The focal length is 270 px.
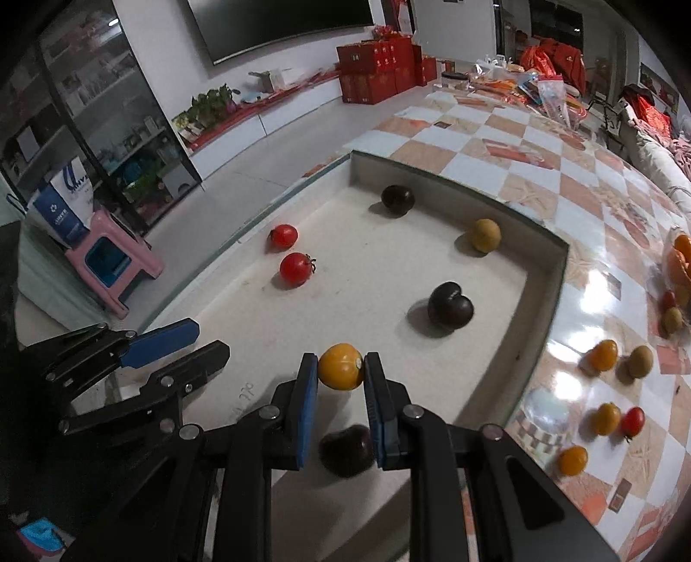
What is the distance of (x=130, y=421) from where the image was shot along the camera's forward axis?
0.250 ft

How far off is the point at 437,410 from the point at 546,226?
0.644ft

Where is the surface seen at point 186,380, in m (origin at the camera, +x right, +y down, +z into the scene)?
(-0.077, 0.043, 0.114)

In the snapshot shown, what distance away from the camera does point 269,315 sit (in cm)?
18.0

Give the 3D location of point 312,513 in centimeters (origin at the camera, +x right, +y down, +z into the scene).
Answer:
(-1.4, 11.7, 10.7)

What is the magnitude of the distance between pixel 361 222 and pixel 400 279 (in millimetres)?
68

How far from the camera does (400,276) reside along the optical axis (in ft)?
0.59

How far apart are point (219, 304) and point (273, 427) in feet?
0.48

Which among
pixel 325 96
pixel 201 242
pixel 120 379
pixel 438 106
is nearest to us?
pixel 120 379

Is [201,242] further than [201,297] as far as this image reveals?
Yes

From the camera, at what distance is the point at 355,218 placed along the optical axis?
221 millimetres

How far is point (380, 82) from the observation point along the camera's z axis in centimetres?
162.9

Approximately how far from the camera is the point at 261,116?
1445mm

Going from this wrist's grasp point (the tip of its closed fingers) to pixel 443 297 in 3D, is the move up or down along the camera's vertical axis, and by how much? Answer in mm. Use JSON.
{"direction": "up", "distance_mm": 35}

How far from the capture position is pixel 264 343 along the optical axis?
169mm

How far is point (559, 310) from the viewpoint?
0.14 metres

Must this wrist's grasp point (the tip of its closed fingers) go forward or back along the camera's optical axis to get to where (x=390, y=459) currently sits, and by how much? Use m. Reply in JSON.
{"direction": "back", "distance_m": 0.064}

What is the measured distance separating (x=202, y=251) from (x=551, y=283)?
4.209 feet

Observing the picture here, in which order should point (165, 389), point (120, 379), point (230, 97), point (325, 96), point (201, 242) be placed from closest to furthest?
point (165, 389), point (120, 379), point (201, 242), point (230, 97), point (325, 96)

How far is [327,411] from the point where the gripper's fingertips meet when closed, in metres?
0.03

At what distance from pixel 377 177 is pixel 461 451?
22.7 cm

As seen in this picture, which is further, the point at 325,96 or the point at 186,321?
the point at 325,96

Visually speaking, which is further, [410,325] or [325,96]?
[325,96]

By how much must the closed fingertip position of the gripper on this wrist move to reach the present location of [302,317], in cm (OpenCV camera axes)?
(-2.6, -2.2, 4.6)

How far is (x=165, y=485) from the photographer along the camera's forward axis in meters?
0.05

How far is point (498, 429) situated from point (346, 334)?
109 millimetres

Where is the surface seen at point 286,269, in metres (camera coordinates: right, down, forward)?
(-0.036, -0.018, 0.179)
